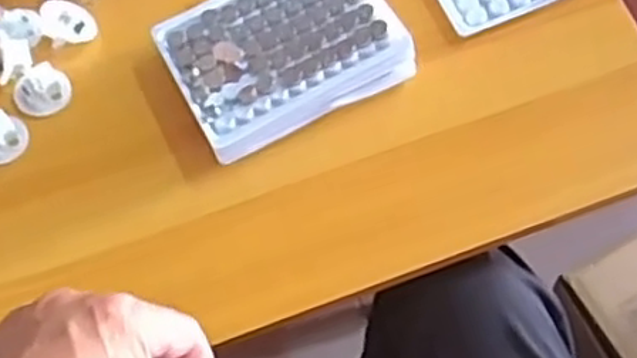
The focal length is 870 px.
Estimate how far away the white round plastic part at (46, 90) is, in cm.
54.4
